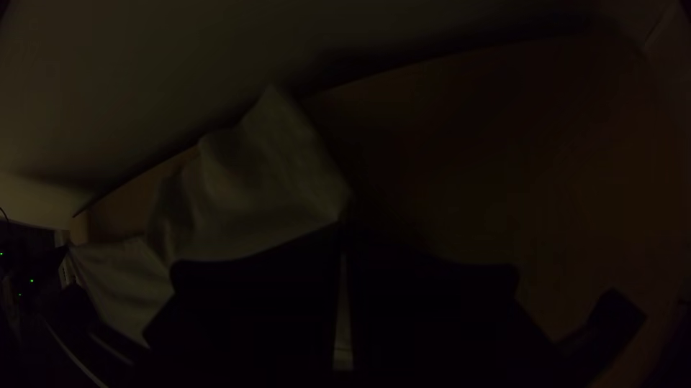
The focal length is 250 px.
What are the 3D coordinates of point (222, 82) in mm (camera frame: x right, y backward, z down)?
(-93, -165, -62)

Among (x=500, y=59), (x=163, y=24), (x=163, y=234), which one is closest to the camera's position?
(x=163, y=24)

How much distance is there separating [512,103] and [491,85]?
0.017 metres

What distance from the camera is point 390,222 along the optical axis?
0.125 meters

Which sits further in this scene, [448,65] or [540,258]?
[448,65]

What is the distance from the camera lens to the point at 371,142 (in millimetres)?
136

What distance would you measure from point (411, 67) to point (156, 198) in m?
0.203

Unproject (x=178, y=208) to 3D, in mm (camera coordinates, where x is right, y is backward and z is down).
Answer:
(-118, -146, 32)

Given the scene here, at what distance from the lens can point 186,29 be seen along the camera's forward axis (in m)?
0.107

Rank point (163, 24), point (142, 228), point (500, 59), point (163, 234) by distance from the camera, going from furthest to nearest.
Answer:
point (142, 228) → point (163, 234) → point (500, 59) → point (163, 24)

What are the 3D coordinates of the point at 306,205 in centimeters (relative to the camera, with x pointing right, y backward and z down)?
(-1.9, -12.3, 2.1)

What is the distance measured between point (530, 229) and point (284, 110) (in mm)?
150

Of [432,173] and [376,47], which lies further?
[376,47]

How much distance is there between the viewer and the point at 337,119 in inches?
5.69

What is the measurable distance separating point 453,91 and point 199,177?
0.549ft

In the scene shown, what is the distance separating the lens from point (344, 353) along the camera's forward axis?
0.097m

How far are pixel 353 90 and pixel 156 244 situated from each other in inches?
7.31

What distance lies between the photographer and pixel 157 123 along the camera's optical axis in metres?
0.183

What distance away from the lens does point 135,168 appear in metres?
0.248

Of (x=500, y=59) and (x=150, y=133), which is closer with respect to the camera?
(x=500, y=59)

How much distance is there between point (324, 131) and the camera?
13.8 centimetres

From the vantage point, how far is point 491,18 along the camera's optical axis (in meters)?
0.144

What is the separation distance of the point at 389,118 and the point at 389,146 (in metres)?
0.017
